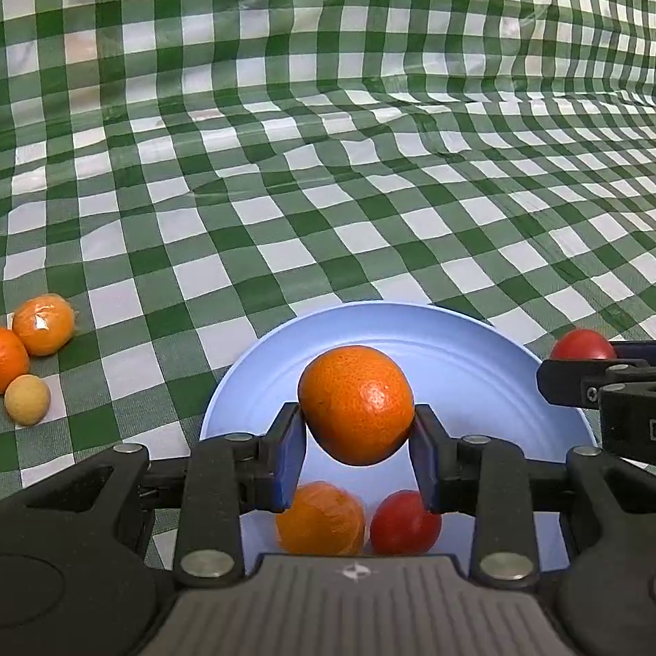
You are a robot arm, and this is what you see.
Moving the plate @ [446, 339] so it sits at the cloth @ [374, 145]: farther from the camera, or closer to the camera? farther
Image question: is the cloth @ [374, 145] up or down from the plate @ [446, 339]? up
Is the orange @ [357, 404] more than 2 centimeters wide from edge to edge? yes
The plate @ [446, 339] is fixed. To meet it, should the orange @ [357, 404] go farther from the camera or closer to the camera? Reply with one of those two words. farther
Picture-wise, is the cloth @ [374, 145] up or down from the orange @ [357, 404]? up
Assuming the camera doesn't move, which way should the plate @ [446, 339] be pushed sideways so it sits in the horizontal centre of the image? left
